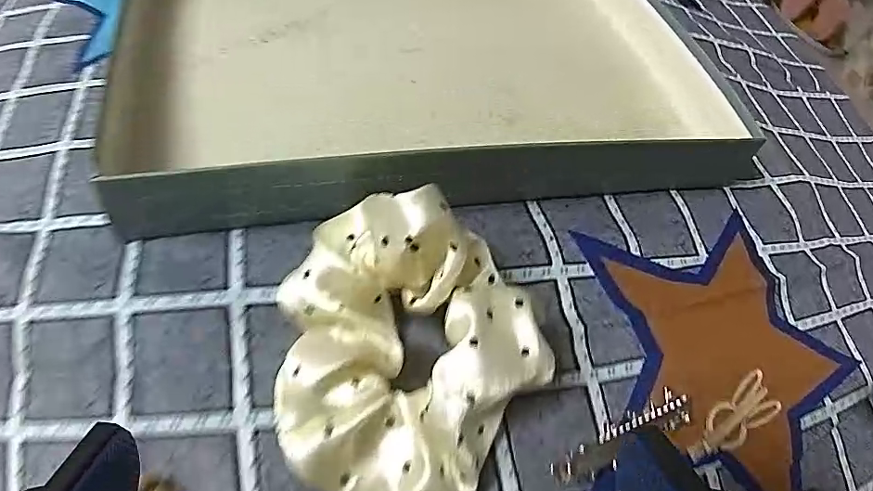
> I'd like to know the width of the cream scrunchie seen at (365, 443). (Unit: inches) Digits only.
3.1
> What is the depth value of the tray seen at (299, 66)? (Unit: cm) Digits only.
25.6
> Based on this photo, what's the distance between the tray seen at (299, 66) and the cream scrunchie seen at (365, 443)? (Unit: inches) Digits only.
7.0
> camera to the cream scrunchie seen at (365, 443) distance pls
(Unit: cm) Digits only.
15.6
